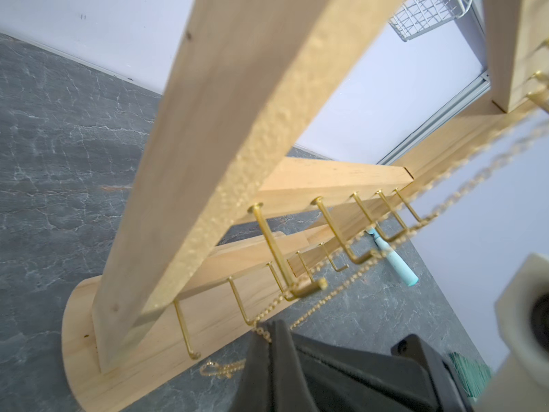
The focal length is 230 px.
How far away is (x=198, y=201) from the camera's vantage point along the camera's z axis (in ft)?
0.173

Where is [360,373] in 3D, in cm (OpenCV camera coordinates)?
(3.3, 6.0, 9.1)

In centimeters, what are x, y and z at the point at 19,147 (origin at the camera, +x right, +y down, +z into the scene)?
(-23.5, -5.1, 20.2)

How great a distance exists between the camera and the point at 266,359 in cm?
7.3

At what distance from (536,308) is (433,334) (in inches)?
19.21

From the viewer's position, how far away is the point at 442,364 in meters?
0.122

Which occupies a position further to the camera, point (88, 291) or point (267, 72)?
point (88, 291)

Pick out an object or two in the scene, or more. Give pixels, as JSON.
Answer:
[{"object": "necklace", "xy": [428, 221]}]

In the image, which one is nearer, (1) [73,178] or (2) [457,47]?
(1) [73,178]

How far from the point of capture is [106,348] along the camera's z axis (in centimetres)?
13.8

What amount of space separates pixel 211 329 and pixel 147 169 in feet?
0.612

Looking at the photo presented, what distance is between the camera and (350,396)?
8.3 centimetres

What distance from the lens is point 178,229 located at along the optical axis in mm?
60

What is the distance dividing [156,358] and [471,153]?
278 millimetres

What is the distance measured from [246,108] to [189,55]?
0.060ft

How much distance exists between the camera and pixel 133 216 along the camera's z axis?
0.252 feet

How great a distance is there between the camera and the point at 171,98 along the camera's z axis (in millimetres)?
51

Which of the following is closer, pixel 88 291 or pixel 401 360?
pixel 401 360
